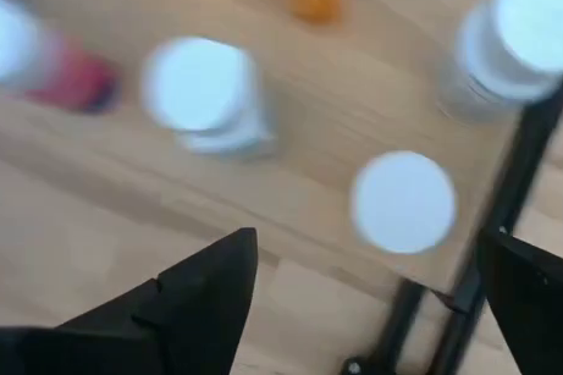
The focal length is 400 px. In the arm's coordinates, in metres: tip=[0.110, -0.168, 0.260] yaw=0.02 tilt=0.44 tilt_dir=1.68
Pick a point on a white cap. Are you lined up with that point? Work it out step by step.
White cap: at (403, 204)
Going straight down, the gripper lands at: (364, 227)
Gap right in the image ≈ 0.018 m
Gap up in the image ≈ 0.011 m
Image right, in the arm's axes = (cos(yaw), sin(yaw)) = (cos(0.02), sin(0.02)) = (1.000, 0.020)
Image up, in the arm's axes = (-sin(yaw), cos(yaw)) = (-0.020, 1.000)
Move = gap right * image right + gap up * image up = 0.018 * (1.000, 0.020) + 0.011 * (-0.020, 1.000) = (0.018, 0.011) m
Goal = tip + move = (0.110, -0.168) + (0.018, 0.011) = (0.128, -0.157) m
Distance to move = sqrt(0.018^2 + 0.011^2) = 0.021 m
Lined up (within 0.02 m)? 0.021 >= 0.02, so no
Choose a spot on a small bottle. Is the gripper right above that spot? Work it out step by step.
Small bottle: at (205, 103)
Going straight down, the gripper lands at: (364, 227)
Gap right in the image ≈ -0.064 m
Gap up in the image ≈ 0.050 m
Image right, in the arm's axes = (cos(yaw), sin(yaw)) = (cos(0.02), sin(0.02)) = (1.000, 0.020)
Image up, in the arm's axes = (-sin(yaw), cos(yaw)) = (-0.020, 1.000)
Move = gap right * image right + gap up * image up = -0.064 * (1.000, 0.020) + 0.050 * (-0.020, 1.000) = (-0.065, 0.049) m
Goal = tip + move = (0.110, -0.168) + (-0.065, 0.049) = (0.045, -0.119) m
Distance to move = sqrt((-0.065)^2 + 0.049^2) = 0.081 m
Lined up (within 0.02 m)? 0.081 >= 0.02, so no
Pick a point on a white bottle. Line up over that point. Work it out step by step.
White bottle: at (530, 37)
Going straight down, the gripper lands at: (364, 227)
Gap right in the image ≈ 0.066 m
Gap up in the image ≈ 0.077 m
Image right, in the arm's axes = (cos(yaw), sin(yaw)) = (cos(0.02), sin(0.02)) = (1.000, 0.020)
Image up, in the arm's axes = (-sin(yaw), cos(yaw)) = (-0.020, 1.000)
Move = gap right * image right + gap up * image up = 0.066 * (1.000, 0.020) + 0.077 * (-0.020, 1.000) = (0.064, 0.078) m
Goal = tip + move = (0.110, -0.168) + (0.064, 0.078) = (0.174, -0.090) m
Distance to move = sqrt(0.064^2 + 0.078^2) = 0.101 m
Lined up to begin with (within 0.02 m)? 0.101 >= 0.02, so no
